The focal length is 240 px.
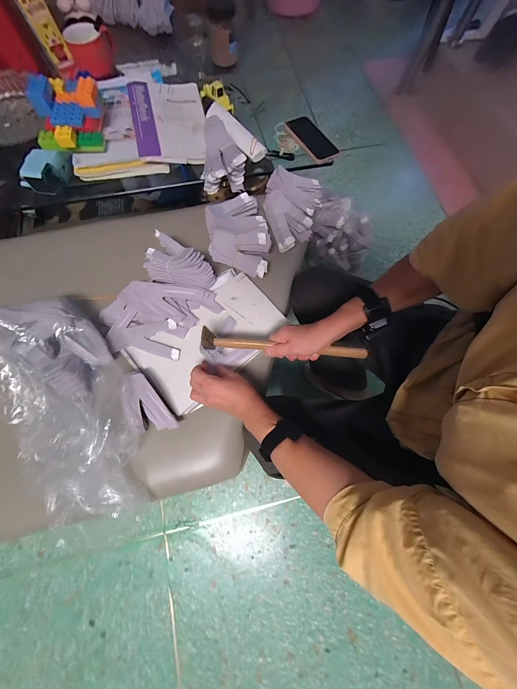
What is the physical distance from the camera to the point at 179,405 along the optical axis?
461 mm

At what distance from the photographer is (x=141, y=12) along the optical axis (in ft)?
2.412

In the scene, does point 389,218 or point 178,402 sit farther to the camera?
point 389,218

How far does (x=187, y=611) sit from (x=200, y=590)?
52 mm

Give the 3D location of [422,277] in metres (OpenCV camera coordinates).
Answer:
(0.221, -0.090, 0.330)

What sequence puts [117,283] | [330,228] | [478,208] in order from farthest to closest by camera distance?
[330,228] → [117,283] → [478,208]

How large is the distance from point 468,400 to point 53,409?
56.5 centimetres

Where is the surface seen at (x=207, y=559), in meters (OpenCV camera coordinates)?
(-0.139, 0.589, 0.670)

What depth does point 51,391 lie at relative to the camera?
1.340 feet

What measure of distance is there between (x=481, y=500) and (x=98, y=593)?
0.918 m

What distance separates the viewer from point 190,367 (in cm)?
48.0

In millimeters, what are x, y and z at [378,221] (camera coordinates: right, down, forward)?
(523, -539, 1068)

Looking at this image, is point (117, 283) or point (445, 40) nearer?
point (117, 283)

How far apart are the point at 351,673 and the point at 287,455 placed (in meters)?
0.733

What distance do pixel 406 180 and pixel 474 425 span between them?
4.578 ft

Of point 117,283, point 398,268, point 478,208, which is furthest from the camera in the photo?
point 117,283

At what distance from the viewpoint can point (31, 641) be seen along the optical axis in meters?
0.597

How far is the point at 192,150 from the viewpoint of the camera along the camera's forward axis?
584 mm

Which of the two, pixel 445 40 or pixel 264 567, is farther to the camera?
pixel 445 40

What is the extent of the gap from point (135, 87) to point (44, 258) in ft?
1.592

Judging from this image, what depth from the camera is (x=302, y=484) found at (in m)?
0.293

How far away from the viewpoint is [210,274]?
50.1 cm

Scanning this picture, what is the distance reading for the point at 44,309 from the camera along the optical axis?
0.441 meters
